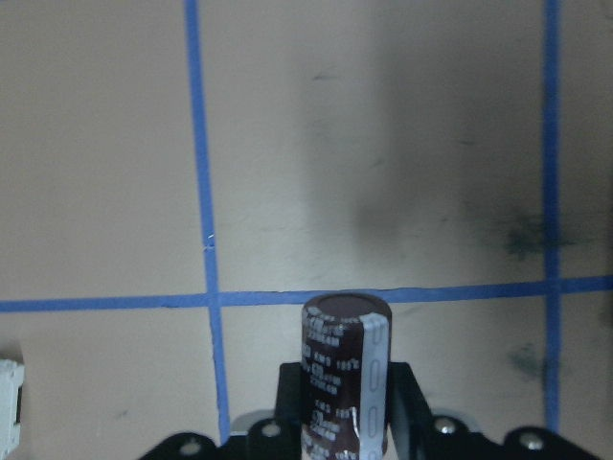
**Estimate the distance between the camera and point (390,166). A rough figure will do.**
30 cm

**Tell me how far into the scene point (484,29) sits, measured from the camera. A rough figure will do.**
28 cm

**If I'm looking through this camera, how far away is point (240,99)? A rough figure will do.**
30 cm

**Measure point (390,166) to point (504,424), straight line. A rough figure will do.**
20 cm

**Please tell me the depth of point (152,215) as seen from the camera. A rough figure will do.**
32 cm

**How far from the camera would you say point (3,194) is? A rough figure will do.**
34 cm

**depth of point (74,263)
A rough figure will do.**
34 cm

